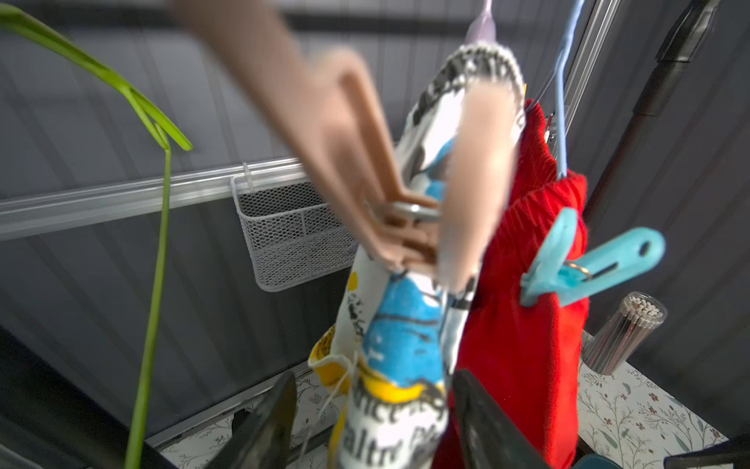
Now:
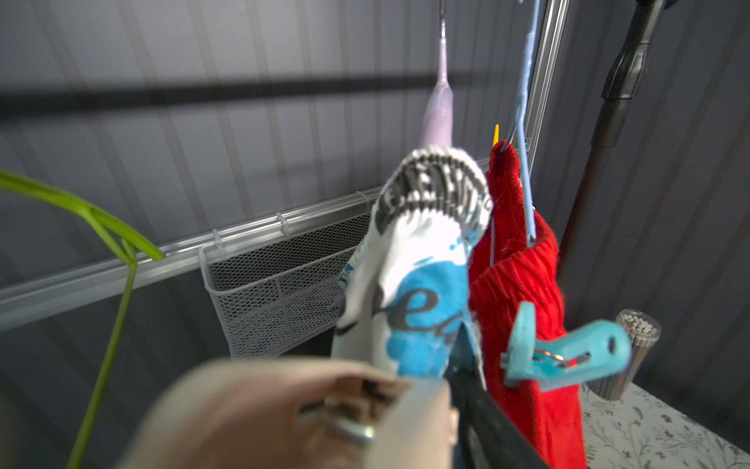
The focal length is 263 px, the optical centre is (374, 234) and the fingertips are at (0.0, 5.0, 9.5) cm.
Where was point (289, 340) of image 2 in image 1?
[308, 273]
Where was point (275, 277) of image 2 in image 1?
[300, 210]
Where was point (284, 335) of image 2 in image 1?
[304, 268]
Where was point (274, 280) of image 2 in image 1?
[299, 214]
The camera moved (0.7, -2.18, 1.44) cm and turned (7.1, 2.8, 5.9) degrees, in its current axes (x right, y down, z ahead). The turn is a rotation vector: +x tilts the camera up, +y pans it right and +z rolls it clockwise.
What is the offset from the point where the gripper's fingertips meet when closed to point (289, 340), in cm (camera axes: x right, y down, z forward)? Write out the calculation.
Match in image 1: (308, 273)
Lens distortion: small, but non-square pixels can throw off triangulation
Depth ~ 33.1 cm
Right of the camera ~ -10.7 cm
Down from the camera ~ 12.5 cm
Offset = (right, down, depth) - fingertips = (-10.7, 12.5, 33.1) - (0.0, 5.0, 9.5) = (-10.7, 7.5, 23.6) cm
Would closing now pinch that exact spot? no
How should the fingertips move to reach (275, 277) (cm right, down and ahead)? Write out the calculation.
Match in image 1: (300, 210)
Lens distortion: small, but non-square pixels can throw off triangulation
Depth ~ 28.9 cm
Right of the camera ~ -11.0 cm
Down from the camera ~ 4.4 cm
Offset = (right, down, depth) - fingertips = (-11.0, 4.4, 28.9) - (0.0, 5.0, 9.5) = (-11.0, -0.6, 19.4) cm
Would closing now pinch that exact spot? no
